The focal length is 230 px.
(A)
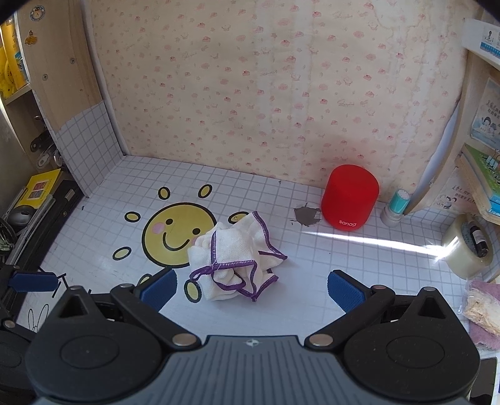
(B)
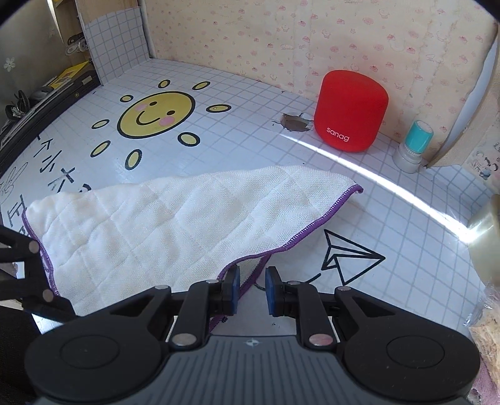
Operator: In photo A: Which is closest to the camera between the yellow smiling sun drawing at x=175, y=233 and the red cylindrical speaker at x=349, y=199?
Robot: the red cylindrical speaker
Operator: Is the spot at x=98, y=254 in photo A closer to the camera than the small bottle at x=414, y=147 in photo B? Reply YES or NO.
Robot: NO
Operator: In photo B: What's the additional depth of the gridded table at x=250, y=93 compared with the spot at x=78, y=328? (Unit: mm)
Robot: about 262 millimetres
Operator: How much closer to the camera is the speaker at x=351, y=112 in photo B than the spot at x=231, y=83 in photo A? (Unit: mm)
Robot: 87 millimetres
